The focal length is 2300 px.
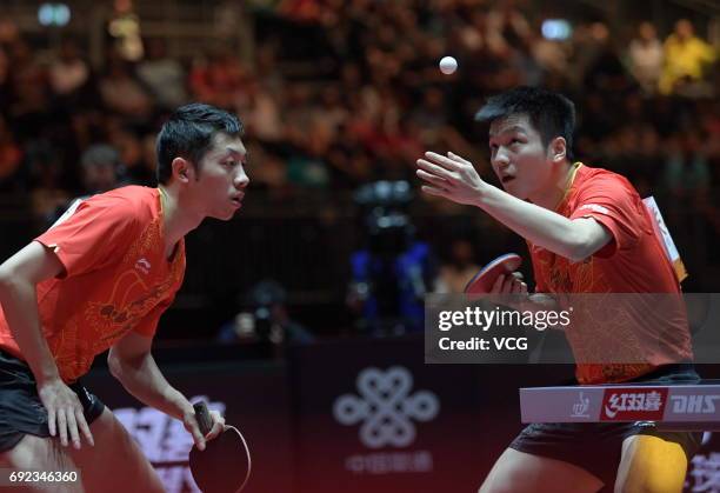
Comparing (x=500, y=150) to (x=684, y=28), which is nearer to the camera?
(x=500, y=150)

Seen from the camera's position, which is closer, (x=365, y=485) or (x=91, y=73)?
(x=365, y=485)

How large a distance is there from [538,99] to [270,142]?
12.0m

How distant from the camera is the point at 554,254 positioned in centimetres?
841

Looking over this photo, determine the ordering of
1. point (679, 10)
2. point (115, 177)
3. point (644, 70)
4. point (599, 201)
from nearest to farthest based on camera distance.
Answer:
point (599, 201) < point (115, 177) < point (679, 10) < point (644, 70)

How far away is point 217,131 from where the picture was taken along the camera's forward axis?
8195 millimetres

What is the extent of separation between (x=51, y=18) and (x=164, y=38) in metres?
1.59

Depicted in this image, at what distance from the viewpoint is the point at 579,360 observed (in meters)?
8.39

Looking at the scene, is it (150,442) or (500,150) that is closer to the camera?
(500,150)

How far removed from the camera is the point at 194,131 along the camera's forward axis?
8.15m

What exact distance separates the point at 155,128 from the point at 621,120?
4.92 metres

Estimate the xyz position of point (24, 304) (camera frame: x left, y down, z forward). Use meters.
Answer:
(1.04, 0.18, 7.15)

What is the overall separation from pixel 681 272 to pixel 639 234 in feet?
2.80

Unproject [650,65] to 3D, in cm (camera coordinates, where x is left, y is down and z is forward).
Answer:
(-284, -177, 2253)

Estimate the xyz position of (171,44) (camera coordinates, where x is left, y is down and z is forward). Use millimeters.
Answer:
(2027, -2172, 24734)

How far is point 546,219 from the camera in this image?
707 cm

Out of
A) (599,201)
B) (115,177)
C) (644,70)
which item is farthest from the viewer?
(644,70)

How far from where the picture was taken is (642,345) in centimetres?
807

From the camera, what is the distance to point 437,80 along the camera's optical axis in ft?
71.2

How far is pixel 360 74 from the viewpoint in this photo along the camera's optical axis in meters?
22.6

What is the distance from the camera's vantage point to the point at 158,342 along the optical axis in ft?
49.8

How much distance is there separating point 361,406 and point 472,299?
5546mm

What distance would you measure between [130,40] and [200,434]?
13.8 metres
